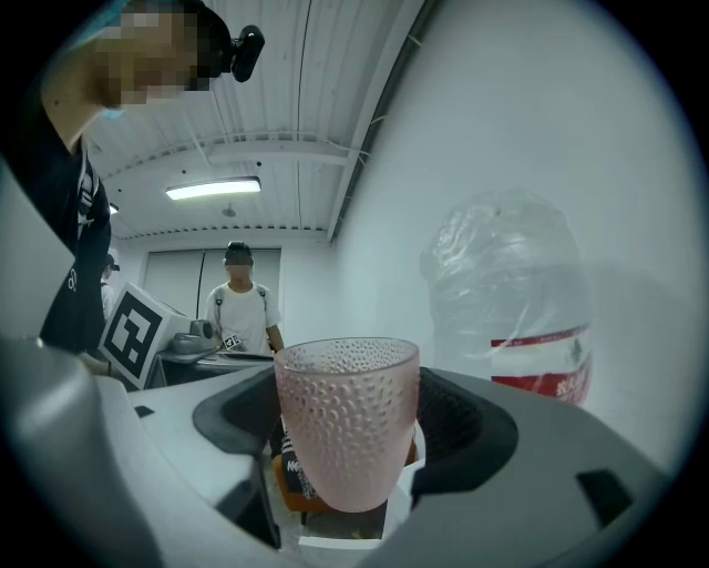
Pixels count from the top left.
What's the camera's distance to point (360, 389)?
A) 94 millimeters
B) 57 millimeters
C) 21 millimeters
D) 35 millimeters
B) 57 millimeters
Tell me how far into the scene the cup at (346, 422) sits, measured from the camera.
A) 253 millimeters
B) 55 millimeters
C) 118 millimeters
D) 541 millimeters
B) 55 millimeters
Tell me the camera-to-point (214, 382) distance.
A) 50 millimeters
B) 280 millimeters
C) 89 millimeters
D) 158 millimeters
A) 50 millimeters
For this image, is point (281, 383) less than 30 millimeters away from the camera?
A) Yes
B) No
B) No
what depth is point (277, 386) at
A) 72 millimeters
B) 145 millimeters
A) 72 millimeters
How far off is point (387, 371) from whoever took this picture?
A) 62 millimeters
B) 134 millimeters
A) 62 millimeters
